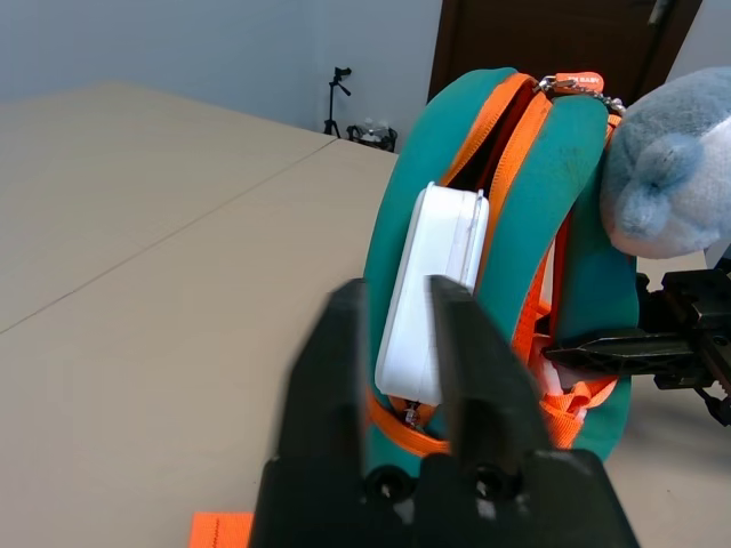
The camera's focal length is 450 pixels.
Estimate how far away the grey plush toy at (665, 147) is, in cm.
18.8
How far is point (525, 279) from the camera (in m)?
0.189
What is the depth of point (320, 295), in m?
0.462
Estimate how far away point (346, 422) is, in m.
0.076
